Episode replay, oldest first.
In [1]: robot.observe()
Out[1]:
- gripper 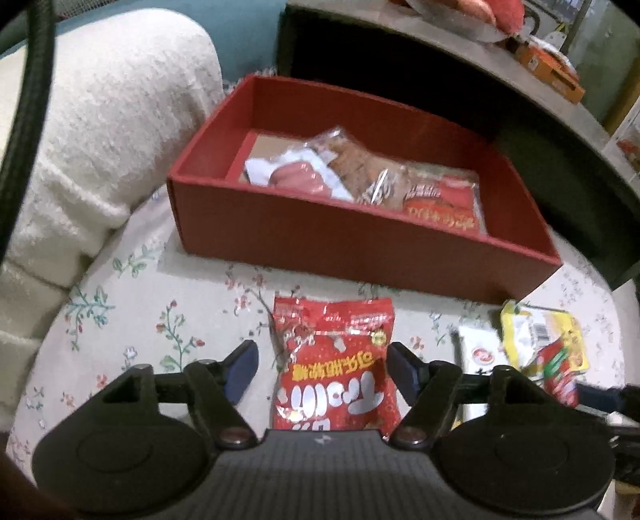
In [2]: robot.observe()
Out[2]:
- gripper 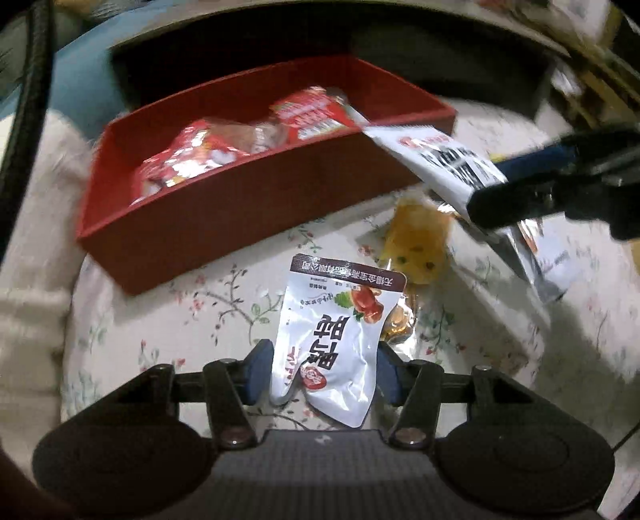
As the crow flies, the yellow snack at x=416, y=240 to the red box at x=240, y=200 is one hundred twenty-one millimetres.
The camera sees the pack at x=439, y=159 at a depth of one hundred forty-seven millimetres.
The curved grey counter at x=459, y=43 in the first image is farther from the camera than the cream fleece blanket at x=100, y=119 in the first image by one hundred fifty-one millimetres.
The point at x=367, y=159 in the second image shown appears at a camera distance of two hundred three millimetres.
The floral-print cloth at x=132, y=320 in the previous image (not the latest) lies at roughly one hundred sixty-eight millimetres from the camera.
